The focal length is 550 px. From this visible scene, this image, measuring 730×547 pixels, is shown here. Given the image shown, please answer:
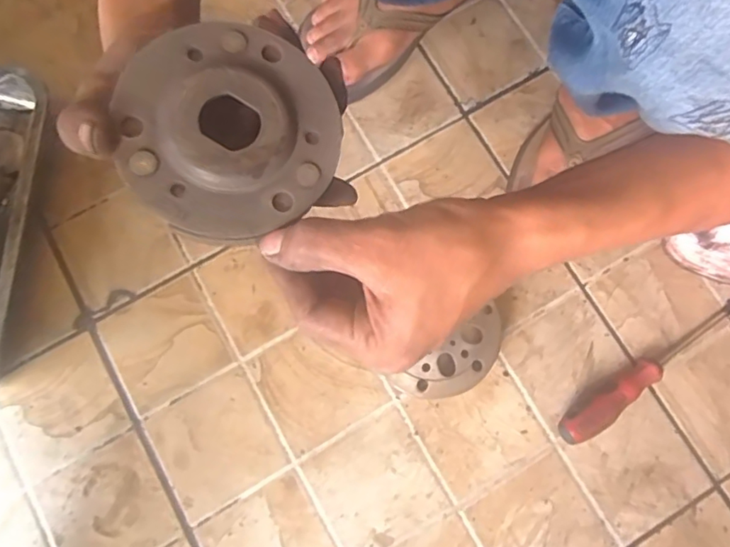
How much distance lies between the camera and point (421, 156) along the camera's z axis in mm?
533

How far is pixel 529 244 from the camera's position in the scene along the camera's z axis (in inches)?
9.55

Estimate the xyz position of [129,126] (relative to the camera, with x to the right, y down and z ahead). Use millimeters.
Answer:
(-107, -67, 256)

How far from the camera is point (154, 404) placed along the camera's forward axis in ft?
1.639

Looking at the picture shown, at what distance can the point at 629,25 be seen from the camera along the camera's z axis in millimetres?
166

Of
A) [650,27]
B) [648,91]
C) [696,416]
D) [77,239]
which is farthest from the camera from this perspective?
[77,239]

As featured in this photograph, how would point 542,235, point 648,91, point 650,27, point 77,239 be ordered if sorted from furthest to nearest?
point 77,239
point 542,235
point 648,91
point 650,27

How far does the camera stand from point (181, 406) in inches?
19.62

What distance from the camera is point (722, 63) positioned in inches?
5.79

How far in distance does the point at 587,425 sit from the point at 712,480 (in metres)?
0.122

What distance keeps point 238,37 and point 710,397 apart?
47.6cm

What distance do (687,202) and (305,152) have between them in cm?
18.4

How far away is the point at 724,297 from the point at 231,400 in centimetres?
45.7

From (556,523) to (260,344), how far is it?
0.298 m

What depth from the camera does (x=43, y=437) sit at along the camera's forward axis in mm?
499

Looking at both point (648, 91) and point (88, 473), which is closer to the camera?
point (648, 91)

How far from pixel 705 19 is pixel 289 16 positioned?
1.633ft

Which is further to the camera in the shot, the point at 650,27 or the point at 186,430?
the point at 186,430

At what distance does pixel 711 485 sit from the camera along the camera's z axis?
1.507 ft

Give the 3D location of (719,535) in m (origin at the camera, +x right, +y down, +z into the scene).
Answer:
(0.297, 0.219, 0.452)

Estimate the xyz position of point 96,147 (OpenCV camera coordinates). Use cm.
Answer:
(-11.5, -5.5, 24.2)

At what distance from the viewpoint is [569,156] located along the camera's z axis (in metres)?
0.479

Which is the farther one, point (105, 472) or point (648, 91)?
point (105, 472)
